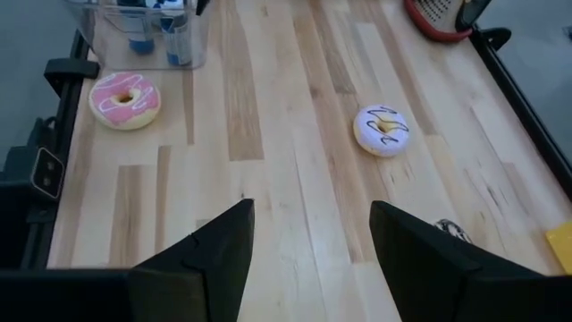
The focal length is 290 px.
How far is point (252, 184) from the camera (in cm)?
37.0
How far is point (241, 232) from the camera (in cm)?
8.4
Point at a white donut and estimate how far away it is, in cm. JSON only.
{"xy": [380, 125], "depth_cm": 43.1}
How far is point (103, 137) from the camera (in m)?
0.358
